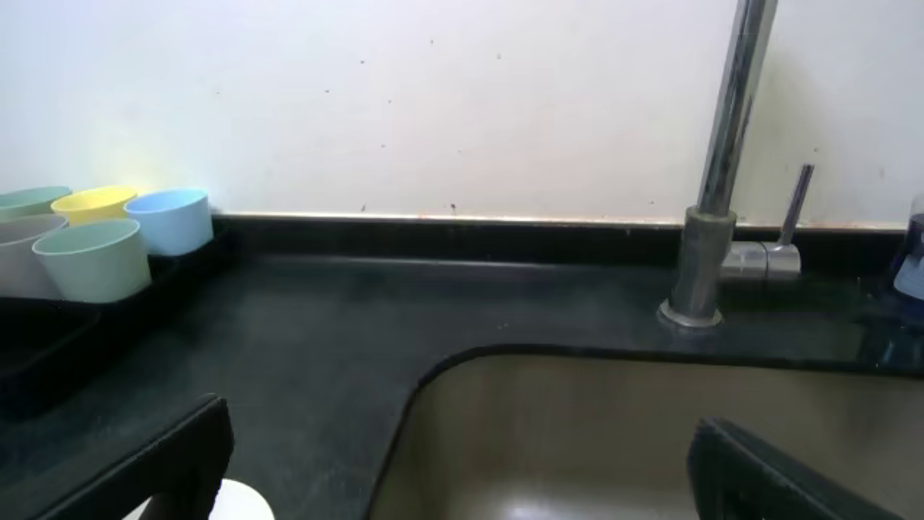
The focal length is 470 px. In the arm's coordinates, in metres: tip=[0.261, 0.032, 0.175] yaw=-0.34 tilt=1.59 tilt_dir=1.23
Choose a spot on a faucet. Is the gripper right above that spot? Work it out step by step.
Faucet: pixel (729, 159)
Spot straight below the gripper: below the picture
Gap right in the picture ≈ 0.189 m
Gap up in the picture ≈ 0.265 m
Picture right, in the arm's axes = (cos(yaw), sin(yaw)) = (cos(-0.34), sin(-0.34)) = (0.943, -0.333)
Picture up, in the arm's axes = (-sin(yaw), cos(yaw)) = (0.333, 0.943)
Move = gap right × picture right + gap up × picture up = 0.189 × (0.943, -0.333) + 0.265 × (0.333, 0.943) = (0.266, 0.187) m
Target = tip + move = (0.261, 0.032) + (0.266, 0.187) = (0.527, 0.219) m
Length of the move = √(0.266² + 0.187²) = 0.325 m
Lined up (within 0.02 m)? 0.325 ≥ 0.02, so no
